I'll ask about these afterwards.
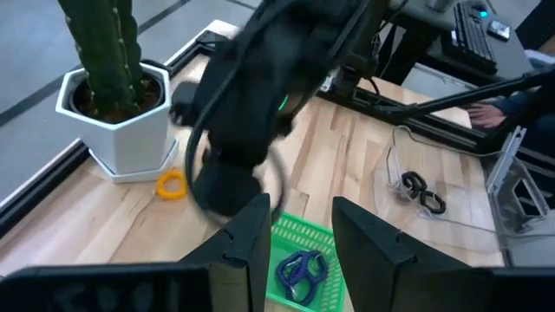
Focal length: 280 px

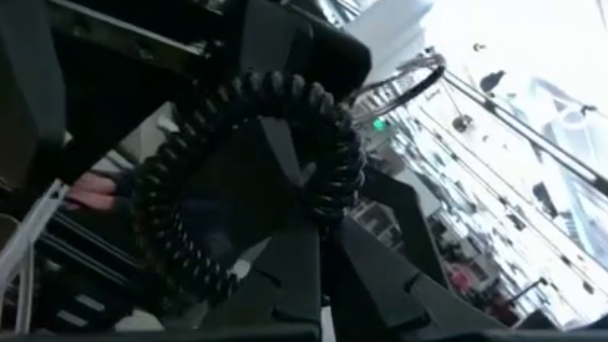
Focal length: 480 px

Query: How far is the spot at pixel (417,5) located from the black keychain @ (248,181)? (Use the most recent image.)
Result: 414.3 cm
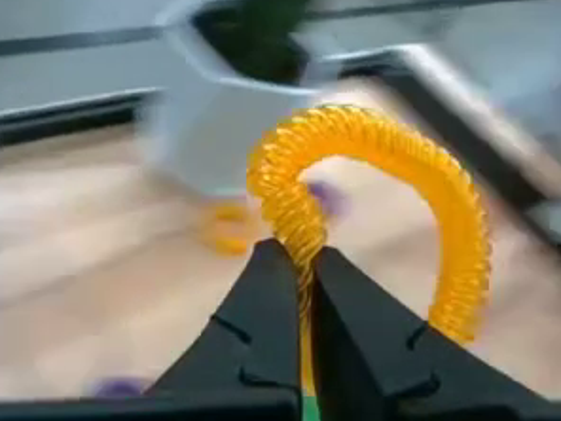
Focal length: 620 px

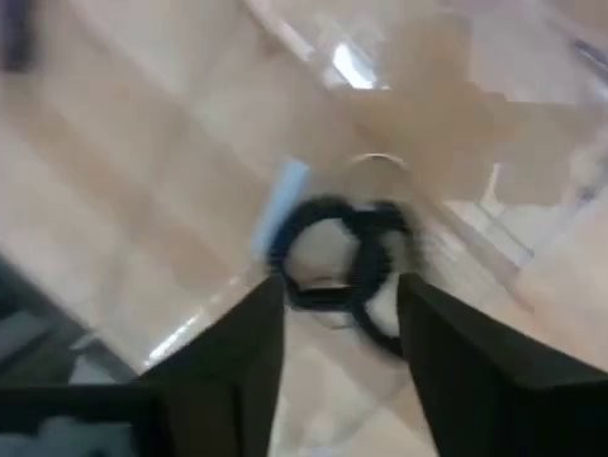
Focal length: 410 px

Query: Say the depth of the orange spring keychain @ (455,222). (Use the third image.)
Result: 12.2 cm
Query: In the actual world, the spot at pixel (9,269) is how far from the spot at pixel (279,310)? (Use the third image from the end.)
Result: 56.5 cm
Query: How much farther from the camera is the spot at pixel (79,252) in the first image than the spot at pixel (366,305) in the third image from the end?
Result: 29.0 cm
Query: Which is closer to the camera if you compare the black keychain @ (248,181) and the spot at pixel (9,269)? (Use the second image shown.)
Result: the black keychain @ (248,181)
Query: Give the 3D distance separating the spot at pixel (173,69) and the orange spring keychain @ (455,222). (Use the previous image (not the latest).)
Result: 39.7 cm
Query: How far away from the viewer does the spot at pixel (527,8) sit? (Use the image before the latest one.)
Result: 375.2 cm
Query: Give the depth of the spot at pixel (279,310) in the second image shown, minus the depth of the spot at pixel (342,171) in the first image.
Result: -47.9 cm
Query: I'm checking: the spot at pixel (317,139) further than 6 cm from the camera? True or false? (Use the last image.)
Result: true
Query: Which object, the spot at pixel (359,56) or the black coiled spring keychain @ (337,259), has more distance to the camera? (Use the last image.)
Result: the black coiled spring keychain @ (337,259)
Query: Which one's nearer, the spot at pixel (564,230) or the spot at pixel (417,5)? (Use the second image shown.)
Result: the spot at pixel (417,5)
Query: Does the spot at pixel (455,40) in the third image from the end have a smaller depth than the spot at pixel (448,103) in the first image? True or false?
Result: false
